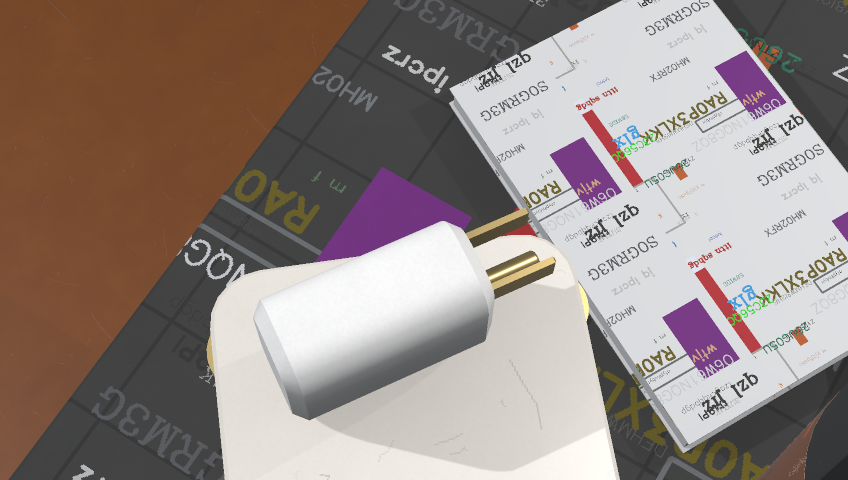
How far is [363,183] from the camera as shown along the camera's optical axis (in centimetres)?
66.0

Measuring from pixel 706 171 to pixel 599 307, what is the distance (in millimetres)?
86

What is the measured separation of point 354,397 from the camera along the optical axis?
0.984 ft

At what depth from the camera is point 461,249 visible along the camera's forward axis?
0.29 m

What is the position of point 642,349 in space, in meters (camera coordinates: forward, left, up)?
(0.611, -0.096, -0.048)

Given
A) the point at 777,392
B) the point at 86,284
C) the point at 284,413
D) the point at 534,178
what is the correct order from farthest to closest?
the point at 86,284 > the point at 534,178 > the point at 777,392 > the point at 284,413

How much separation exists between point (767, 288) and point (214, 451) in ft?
0.84

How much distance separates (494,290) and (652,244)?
1.143 ft

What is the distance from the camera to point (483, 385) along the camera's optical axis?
310 millimetres

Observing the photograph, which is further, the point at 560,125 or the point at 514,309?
the point at 560,125

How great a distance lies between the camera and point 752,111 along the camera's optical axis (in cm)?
65.8

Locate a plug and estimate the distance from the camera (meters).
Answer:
(387, 313), 0.284 meters

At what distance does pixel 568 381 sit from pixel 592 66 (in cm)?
37.9

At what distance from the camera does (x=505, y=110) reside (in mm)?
658

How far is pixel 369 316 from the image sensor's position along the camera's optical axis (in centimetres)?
28.4

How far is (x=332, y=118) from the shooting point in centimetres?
67.4

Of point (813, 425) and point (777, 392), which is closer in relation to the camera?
point (813, 425)

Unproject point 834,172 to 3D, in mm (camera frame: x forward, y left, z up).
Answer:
(646, -190, 31)
